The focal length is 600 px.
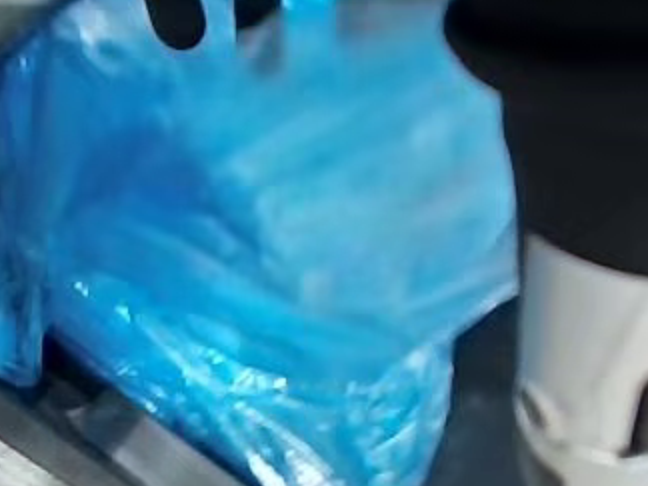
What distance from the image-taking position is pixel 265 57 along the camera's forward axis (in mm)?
214

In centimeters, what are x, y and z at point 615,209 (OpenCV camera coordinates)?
(3.4, -0.4, 7.1)

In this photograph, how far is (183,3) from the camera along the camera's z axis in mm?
163

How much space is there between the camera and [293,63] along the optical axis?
217 millimetres

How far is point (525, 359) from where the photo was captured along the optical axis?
10.4 cm

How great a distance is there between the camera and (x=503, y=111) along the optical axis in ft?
0.232

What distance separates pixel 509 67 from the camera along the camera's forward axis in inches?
2.47

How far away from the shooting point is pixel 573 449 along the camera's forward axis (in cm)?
10.3

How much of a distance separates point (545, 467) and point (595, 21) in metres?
0.085

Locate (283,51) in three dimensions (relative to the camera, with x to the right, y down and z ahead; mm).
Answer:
(-15, -71, 214)

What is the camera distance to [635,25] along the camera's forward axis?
0.054 metres

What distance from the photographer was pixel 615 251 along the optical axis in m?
0.076

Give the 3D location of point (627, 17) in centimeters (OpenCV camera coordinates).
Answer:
(2.8, -2.1, 5.4)
